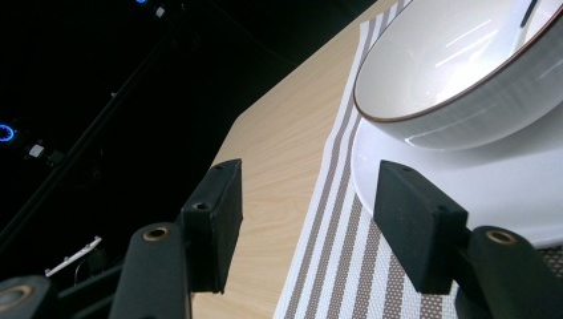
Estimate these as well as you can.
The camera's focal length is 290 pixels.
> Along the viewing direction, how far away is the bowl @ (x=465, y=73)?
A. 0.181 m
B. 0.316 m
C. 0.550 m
A. 0.181 m
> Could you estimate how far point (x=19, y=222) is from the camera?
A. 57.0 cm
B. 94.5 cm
B. 94.5 cm
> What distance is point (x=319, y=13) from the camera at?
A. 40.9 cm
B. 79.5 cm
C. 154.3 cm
C. 154.3 cm
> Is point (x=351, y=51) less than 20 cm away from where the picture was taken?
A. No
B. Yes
A. No
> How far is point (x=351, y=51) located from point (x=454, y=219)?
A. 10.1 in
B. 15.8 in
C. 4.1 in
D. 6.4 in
B. 15.8 in
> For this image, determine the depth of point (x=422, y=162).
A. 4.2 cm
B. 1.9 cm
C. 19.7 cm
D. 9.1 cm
C. 19.7 cm
